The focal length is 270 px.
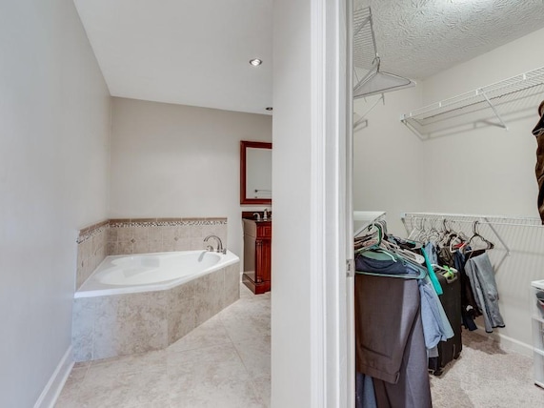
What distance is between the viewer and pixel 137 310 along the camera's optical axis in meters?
2.04

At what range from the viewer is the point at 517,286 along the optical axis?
2.18 meters

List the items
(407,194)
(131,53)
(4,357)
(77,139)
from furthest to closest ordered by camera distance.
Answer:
(407,194) > (131,53) > (77,139) > (4,357)

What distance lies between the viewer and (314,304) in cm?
91

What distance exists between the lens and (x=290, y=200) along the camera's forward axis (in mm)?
1128

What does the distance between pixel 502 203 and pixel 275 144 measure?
2.09 metres

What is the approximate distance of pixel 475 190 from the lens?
241 centimetres

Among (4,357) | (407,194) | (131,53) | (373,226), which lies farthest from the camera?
(407,194)

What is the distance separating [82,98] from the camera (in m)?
2.01

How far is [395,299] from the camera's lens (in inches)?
44.3

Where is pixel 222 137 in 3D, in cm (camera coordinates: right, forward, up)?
(-71, 378, 94)

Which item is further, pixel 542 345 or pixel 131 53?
pixel 131 53

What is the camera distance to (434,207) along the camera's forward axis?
271cm

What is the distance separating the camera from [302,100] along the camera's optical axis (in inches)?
40.3

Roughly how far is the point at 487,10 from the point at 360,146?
1184 millimetres

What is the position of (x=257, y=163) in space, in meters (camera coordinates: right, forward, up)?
(-0.22, 3.97, 0.60)

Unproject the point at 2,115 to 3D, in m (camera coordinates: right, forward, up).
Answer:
(-1.05, 1.00, 0.34)

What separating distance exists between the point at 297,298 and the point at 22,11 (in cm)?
171

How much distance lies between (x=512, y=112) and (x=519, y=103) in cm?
8

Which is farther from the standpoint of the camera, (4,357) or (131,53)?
(131,53)

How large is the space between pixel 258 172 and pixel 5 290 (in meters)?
3.17

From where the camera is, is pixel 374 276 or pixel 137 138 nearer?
pixel 374 276

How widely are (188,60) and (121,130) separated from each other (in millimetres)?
1446
